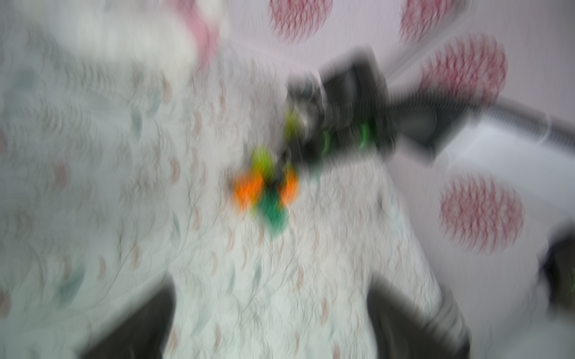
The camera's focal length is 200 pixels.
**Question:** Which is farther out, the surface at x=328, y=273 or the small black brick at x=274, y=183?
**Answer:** The surface at x=328, y=273

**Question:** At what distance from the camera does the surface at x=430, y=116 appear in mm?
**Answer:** ~221 mm

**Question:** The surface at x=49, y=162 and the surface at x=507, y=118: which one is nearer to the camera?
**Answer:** The surface at x=507, y=118

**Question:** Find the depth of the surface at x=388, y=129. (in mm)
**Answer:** ~256 mm

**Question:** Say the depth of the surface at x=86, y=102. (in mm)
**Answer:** ~289 mm

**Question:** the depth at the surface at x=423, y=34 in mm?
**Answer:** ~670 mm

